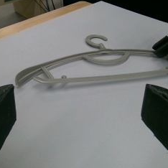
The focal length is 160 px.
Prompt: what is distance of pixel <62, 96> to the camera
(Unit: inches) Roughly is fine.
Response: 11

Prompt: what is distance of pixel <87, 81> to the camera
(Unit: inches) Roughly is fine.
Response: 13

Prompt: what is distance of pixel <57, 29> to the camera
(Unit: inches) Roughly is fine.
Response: 18

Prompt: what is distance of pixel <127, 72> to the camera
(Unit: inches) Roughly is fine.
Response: 14

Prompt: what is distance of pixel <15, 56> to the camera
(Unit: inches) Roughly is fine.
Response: 14

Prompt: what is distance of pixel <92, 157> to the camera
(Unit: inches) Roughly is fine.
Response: 9

